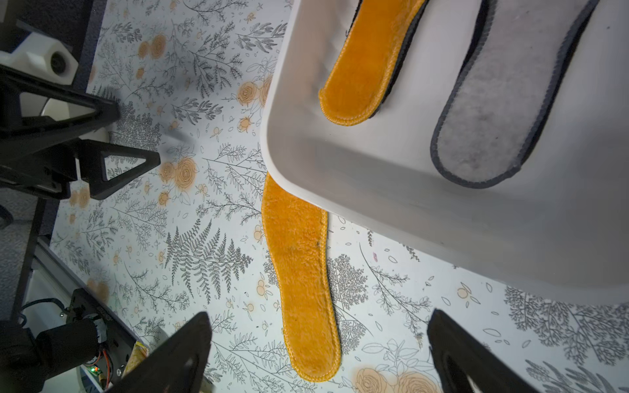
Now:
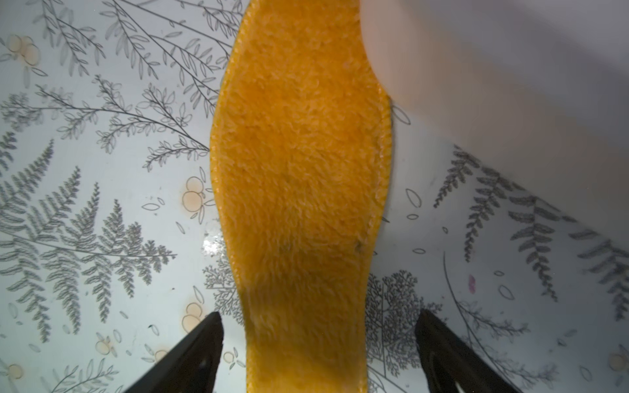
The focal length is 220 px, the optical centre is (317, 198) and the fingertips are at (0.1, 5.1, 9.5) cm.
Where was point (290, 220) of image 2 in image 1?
[290, 236]
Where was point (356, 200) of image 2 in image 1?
[313, 224]
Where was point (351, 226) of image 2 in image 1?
[313, 235]
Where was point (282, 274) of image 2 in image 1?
[289, 259]
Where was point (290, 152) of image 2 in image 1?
[288, 209]
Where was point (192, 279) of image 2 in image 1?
[259, 269]
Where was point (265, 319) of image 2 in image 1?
[286, 281]
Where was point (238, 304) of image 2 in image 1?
[277, 278]
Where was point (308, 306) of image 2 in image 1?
[300, 272]
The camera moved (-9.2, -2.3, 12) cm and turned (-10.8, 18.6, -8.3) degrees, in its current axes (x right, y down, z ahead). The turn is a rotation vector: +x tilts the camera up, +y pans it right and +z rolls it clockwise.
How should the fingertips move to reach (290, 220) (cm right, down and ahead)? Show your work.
Same point in image 1: (290, 236)
Lens distortion: small
Corrected for the turn = (290, 236) rotated by (10.8, -18.6, 8.3) degrees = (210, 185)
Disparity in x = 210 - 290 = -80 px
Pixels from centre = 210 - 317 = -107 px
Depth = (focal length * move right - pixels from centre * move ahead) / disparity = (220 * (-9.2) - (-107) * 12) / (-80) = (-2024 - (-1284)) / (-80) = -740 / (-80) = 9.2 cm
Right of the camera = (x - centre x) * depth / focal length = (290 - 317) * 9.2 / 220 = -1.1 cm
Down from the camera = (y - centre y) * depth / focal length = (220 - 198) * 9.2 / 220 = 0.9 cm
From the fingertips = (right, down, depth) - fingertips = (-1.1, 0.9, 9.2) - (0.1, 5.1, 9.5) = (-1.2, -4.2, -0.3) cm
Between the fingers? no
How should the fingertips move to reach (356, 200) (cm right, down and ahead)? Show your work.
Same point in image 1: (313, 224)
Lens distortion: small
Corrected for the turn = (313, 224) rotated by (10.8, -18.6, 8.3) degrees = (238, 176)
Disparity in x = 238 - 356 = -118 px
Pixels from centre = 238 - 317 = -79 px
Depth = (focal length * move right - pixels from centre * move ahead) / disparity = (220 * (-9.2) - (-79) * 12) / (-118) = (-2024 - (-948)) / (-118) = -1076 / (-118) = 9.1 cm
Right of the camera = (x - centre x) * depth / focal length = (356 - 317) * 9.1 / 220 = 1.6 cm
Down from the camera = (y - centre y) * depth / focal length = (200 - 198) * 9.1 / 220 = 0.1 cm
From the fingertips = (right, down, depth) - fingertips = (1.6, 0.1, 9.1) - (0.1, 5.1, 9.5) = (1.5, -5.0, -0.4) cm
Between the fingers? no
